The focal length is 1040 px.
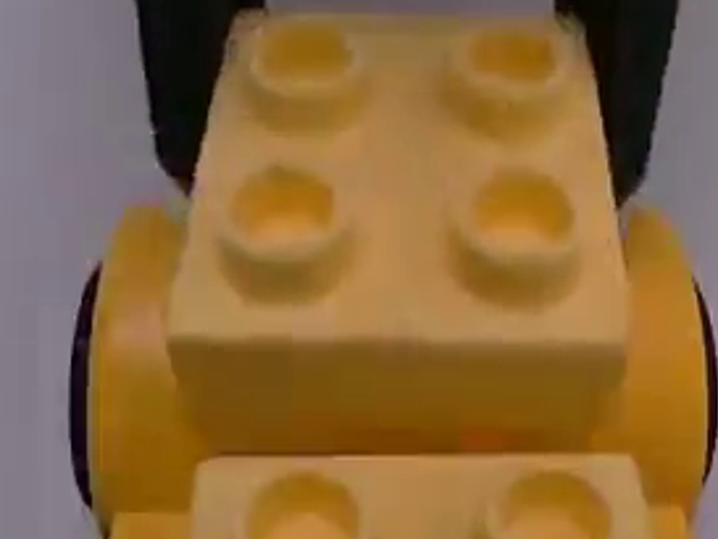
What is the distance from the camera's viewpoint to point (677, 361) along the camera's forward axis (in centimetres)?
9.8

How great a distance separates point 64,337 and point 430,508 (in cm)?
7.0

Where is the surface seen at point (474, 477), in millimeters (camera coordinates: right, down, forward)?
(9, 16, 80)

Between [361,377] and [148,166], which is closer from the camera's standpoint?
[361,377]

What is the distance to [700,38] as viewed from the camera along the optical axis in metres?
0.18

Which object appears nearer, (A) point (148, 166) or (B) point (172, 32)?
(B) point (172, 32)

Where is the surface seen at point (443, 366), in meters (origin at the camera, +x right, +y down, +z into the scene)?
(0.007, 0.008, 0.085)

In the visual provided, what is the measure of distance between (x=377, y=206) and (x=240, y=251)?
0.01m

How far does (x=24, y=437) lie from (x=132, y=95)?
6.4 cm

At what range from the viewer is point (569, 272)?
0.08 m

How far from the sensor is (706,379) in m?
0.10

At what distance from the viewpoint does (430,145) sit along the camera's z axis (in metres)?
0.09

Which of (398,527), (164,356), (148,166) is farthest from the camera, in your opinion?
(148,166)

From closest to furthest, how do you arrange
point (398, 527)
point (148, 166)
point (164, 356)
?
point (398, 527) < point (164, 356) < point (148, 166)

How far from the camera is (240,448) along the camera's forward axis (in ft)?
0.31

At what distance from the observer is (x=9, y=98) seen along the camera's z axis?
0.542 feet

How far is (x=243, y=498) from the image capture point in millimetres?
79

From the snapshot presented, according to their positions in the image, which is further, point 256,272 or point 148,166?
point 148,166

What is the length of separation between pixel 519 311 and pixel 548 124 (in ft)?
0.05

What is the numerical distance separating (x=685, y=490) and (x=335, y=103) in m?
0.05

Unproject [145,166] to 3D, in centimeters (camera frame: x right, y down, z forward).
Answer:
(-3.1, -1.5, 15.5)

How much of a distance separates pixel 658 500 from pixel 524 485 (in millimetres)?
24

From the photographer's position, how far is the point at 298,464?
8.1 centimetres
